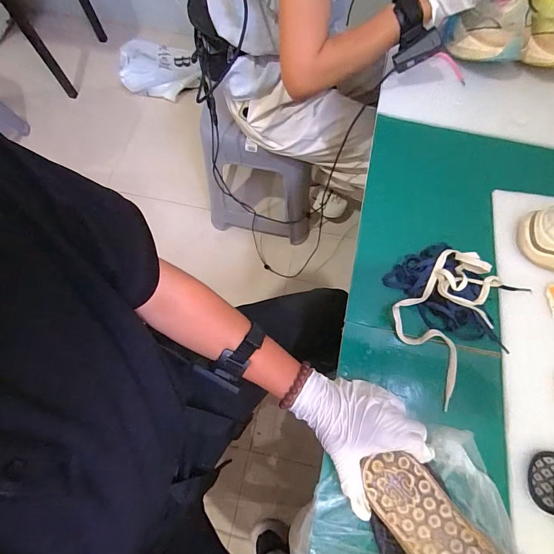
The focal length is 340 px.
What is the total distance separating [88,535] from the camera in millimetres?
268

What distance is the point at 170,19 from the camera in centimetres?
138.0

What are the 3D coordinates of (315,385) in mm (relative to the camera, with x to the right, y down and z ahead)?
(47, 132, 412)

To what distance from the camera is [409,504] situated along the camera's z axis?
37.5cm

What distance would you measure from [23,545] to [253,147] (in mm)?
842

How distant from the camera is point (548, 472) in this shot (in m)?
0.40

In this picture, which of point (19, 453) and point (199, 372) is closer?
point (19, 453)

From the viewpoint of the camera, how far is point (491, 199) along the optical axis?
1.727 feet

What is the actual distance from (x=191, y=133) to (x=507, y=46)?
4.096 ft

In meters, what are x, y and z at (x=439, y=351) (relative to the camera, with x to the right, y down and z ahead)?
(0.218, 0.100, 0.456)

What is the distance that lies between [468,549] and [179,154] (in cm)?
161.1

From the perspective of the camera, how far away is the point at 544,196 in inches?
20.71

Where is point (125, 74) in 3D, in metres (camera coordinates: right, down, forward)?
(-0.629, -0.843, 1.415)

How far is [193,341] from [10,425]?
0.701 feet

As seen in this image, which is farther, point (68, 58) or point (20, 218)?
point (68, 58)

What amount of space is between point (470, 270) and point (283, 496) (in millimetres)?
915

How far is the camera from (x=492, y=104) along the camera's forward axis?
22.51 inches

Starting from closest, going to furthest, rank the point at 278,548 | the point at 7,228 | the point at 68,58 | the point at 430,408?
the point at 7,228 → the point at 430,408 → the point at 278,548 → the point at 68,58

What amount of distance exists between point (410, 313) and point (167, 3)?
60.28 inches

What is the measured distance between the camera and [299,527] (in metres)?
0.41

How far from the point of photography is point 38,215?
0.36 m

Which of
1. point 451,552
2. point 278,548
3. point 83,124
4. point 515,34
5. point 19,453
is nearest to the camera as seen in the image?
point 19,453
